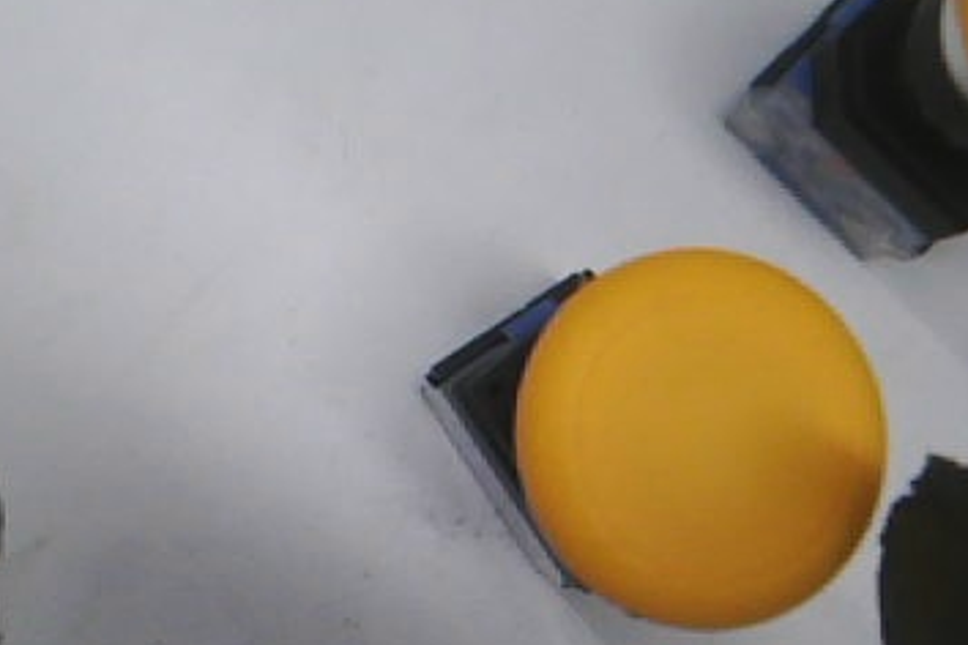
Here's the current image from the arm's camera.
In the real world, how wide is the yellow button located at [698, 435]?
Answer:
~38 millimetres.
